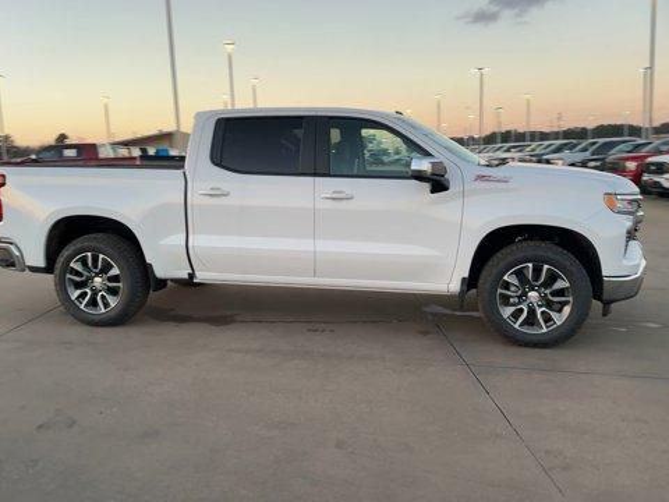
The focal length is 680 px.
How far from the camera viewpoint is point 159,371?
5006 mm

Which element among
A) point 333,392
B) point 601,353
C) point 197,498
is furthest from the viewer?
point 601,353

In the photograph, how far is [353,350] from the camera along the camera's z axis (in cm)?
548

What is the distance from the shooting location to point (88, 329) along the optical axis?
20.2ft

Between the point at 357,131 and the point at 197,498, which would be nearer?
the point at 197,498

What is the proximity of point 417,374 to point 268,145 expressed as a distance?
7.69 feet

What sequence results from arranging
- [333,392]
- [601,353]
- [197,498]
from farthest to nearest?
[601,353], [333,392], [197,498]

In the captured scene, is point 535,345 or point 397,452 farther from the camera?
point 535,345

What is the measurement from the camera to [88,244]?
20.0 feet

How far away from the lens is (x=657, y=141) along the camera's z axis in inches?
887

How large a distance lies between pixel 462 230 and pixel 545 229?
69cm

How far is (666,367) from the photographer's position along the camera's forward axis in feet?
16.7

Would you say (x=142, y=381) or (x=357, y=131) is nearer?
(x=142, y=381)

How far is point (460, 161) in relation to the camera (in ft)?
18.1

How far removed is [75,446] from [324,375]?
176cm

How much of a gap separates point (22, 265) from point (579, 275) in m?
4.87

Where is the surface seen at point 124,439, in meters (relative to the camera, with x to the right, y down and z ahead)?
(-1.19, 1.07, 3.88)

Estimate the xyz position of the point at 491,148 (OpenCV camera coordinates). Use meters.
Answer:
(11.78, -7.70, 50.75)

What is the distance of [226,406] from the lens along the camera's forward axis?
4348mm

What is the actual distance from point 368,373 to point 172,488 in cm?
194

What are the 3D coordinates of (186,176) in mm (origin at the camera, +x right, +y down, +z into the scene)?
(-1278, -642, 5862)

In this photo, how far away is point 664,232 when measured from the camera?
12037 mm

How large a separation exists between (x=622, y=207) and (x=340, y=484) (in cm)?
330
